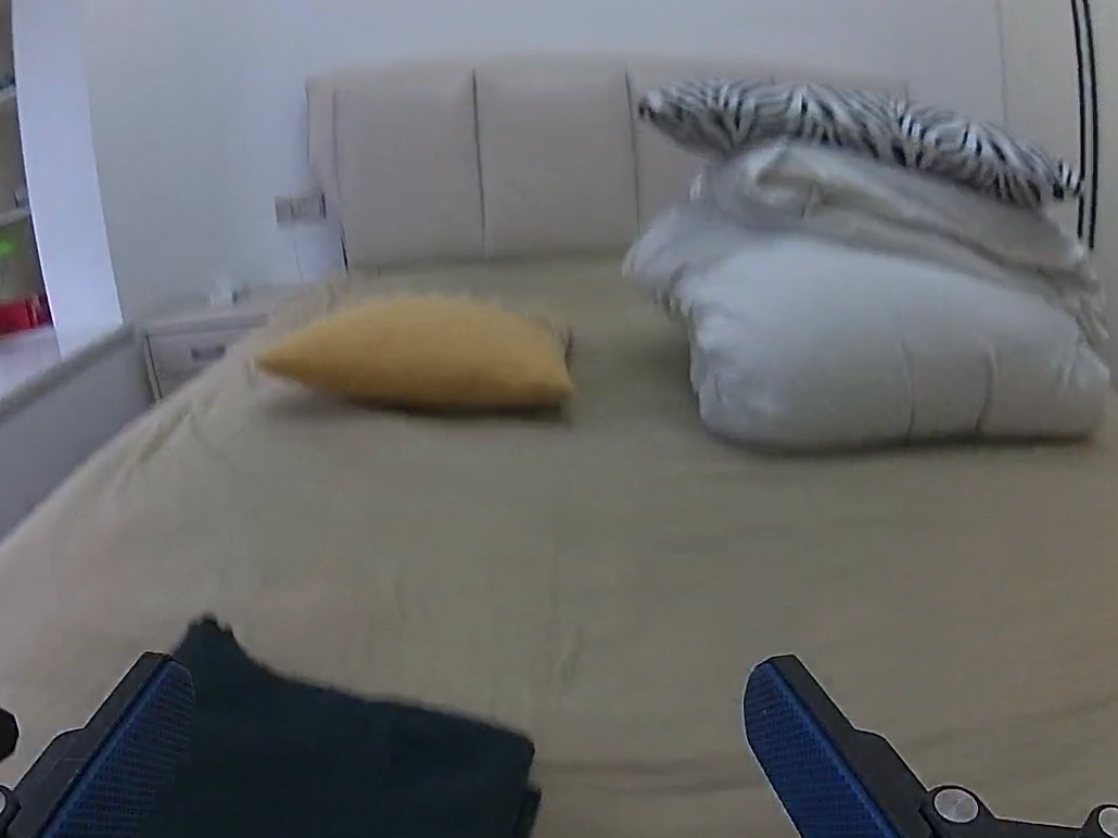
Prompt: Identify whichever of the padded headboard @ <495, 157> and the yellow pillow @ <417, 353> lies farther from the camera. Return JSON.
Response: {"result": "padded headboard"}

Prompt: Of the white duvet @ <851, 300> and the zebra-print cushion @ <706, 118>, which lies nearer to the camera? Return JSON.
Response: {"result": "white duvet"}

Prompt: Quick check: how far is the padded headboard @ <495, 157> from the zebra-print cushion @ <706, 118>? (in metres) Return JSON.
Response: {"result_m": 1.074}

